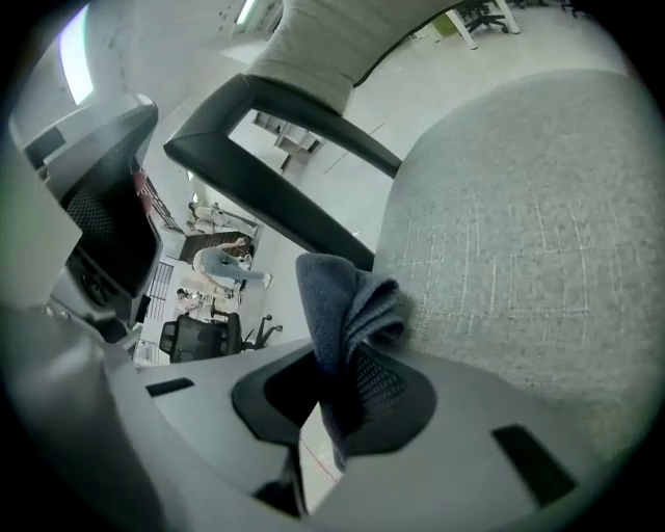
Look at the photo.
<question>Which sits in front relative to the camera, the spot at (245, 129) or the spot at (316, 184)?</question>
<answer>the spot at (316, 184)</answer>
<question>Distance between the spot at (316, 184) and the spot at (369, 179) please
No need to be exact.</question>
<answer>3 ft</answer>
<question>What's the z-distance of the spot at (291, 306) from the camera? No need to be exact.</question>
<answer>4 ft</answer>
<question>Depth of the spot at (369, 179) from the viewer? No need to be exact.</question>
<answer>3 ft</answer>
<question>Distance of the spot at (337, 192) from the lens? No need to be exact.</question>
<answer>4 ft</answer>
